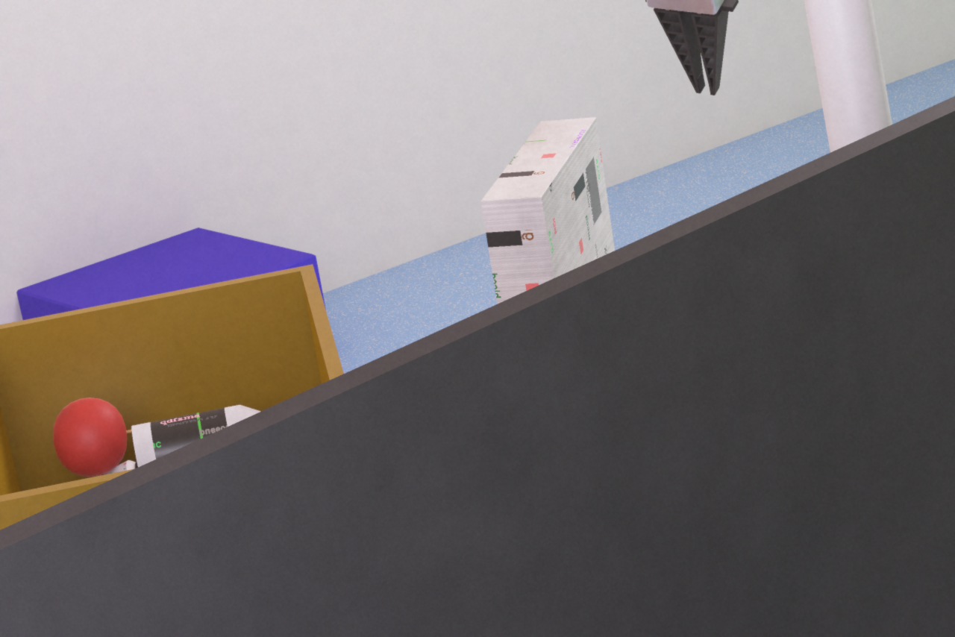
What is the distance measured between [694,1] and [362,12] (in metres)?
2.487

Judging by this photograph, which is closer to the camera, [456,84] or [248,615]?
[248,615]

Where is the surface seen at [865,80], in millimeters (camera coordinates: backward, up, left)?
(-2118, 202, -328)

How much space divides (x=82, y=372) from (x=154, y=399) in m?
0.067

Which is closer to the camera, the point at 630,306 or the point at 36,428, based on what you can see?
the point at 630,306

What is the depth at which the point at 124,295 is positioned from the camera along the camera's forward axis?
4.440 meters

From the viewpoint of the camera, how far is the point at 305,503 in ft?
4.153

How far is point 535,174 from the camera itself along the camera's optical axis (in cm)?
214.0

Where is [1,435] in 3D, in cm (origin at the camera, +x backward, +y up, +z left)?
(-213.4, -10.0, 40.5)

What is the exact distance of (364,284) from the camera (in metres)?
4.963

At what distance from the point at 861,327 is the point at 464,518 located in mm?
328

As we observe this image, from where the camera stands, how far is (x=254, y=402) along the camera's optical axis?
7.221 feet

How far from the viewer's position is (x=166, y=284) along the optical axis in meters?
4.463

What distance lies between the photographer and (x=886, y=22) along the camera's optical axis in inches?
223.81

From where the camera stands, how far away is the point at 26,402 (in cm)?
217.0

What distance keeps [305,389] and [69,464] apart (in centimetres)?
25.7

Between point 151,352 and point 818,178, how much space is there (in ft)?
2.777

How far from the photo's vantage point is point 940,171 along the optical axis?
5.130 ft

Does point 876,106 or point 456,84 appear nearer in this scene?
point 876,106

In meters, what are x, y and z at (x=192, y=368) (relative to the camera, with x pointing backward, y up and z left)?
(-2.182, -0.044, 0.249)

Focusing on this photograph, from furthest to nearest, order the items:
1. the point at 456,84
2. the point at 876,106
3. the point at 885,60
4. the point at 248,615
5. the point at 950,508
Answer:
the point at 885,60 > the point at 456,84 > the point at 876,106 > the point at 950,508 > the point at 248,615

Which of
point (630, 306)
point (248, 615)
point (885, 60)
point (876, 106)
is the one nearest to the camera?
point (248, 615)

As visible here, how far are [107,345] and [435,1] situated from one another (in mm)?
2888
